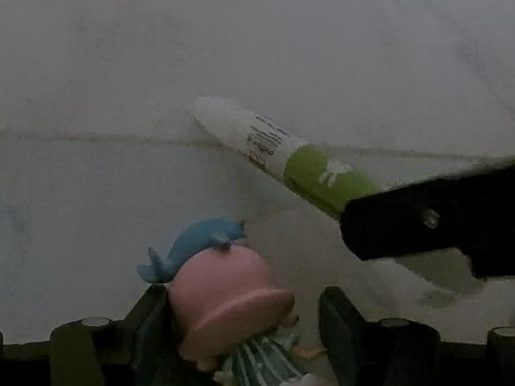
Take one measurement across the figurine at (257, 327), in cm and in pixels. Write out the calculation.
Real span ≈ 3.1 cm
Endpoints: (193, 362), (293, 308)
Span in pixels = √((293 - 193)² + (362 - 308)²) = 114 px
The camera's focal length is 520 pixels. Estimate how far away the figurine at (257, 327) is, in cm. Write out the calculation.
Distance from the camera = focal length × real span / span in pixels = 520 × 3.1 / 114 = 14.1 cm
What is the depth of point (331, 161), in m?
0.16
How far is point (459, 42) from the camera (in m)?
0.32
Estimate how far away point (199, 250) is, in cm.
14.8
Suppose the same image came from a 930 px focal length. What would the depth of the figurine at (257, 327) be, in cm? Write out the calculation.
Distance from the camera = focal length × real span / span in pixels = 930 × 3.1 / 114 = 25.3 cm
